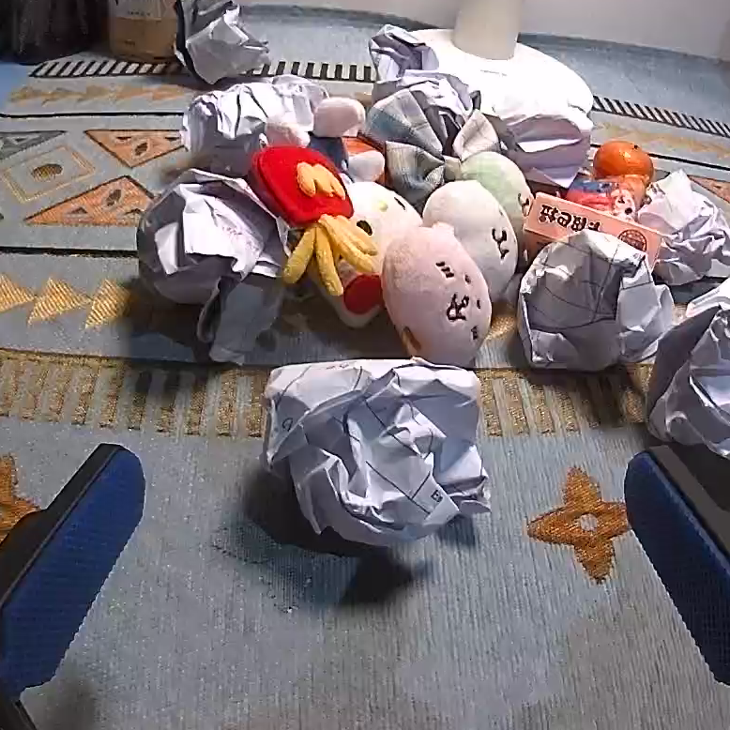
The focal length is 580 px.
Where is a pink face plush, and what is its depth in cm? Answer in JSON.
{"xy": [437, 294], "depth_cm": 19.5}
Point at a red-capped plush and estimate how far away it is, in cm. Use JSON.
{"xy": [304, 184], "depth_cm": 19.4}
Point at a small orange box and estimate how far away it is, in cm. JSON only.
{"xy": [588, 224], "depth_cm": 22.1}
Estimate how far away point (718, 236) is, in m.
0.248
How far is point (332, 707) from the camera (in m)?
0.128
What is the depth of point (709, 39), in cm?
48.4
